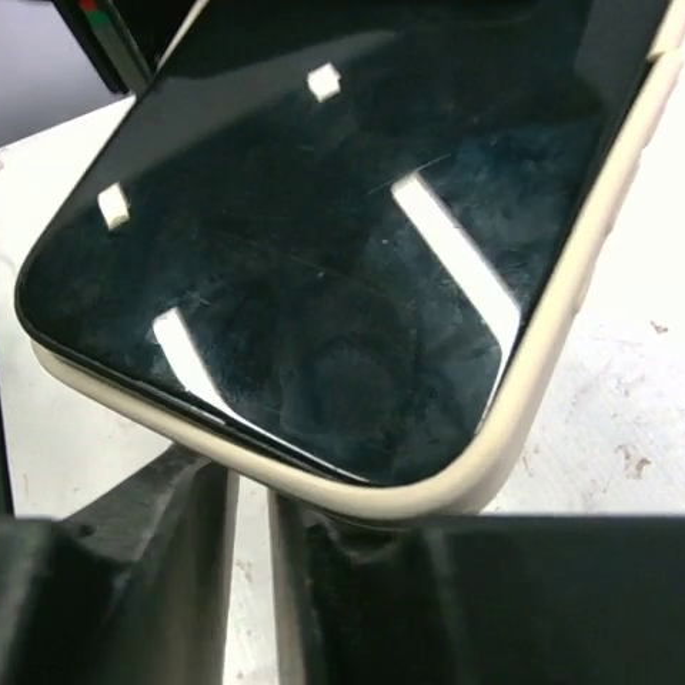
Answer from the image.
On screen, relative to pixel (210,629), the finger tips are higher.
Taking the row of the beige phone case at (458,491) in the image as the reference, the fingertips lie above it.
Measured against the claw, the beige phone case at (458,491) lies right.
